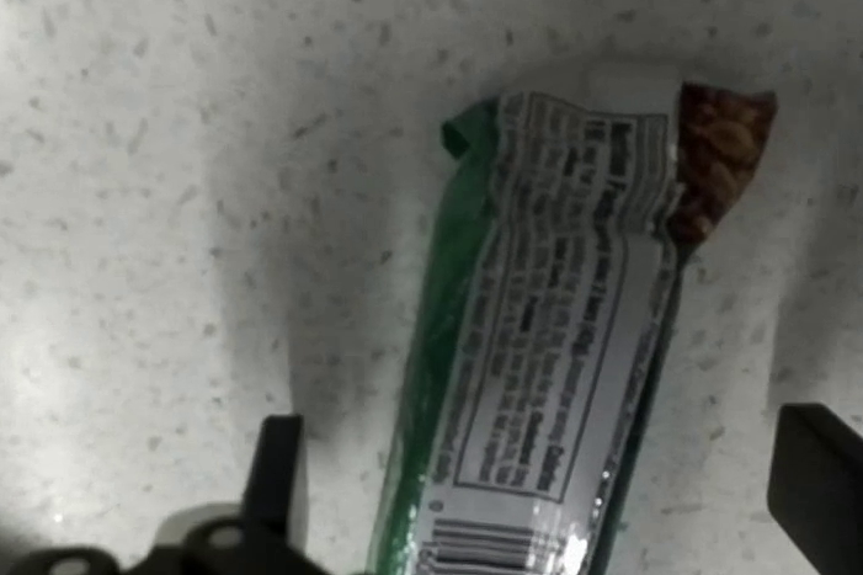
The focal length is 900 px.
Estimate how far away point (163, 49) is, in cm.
15.1
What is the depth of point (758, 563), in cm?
18.5
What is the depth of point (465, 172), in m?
0.148
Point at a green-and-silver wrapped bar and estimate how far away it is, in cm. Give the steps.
Pixel: (529, 369)
Edge pixels: (422, 298), (654, 382)
Apparent size = √((654 - 422)² + (382 - 298)²) = 247 px
Actual size ≈ 4.1 cm
Distance from the camera = focal length × actual size / apparent size = 900 × 4.1 / 247 = 14.9 cm
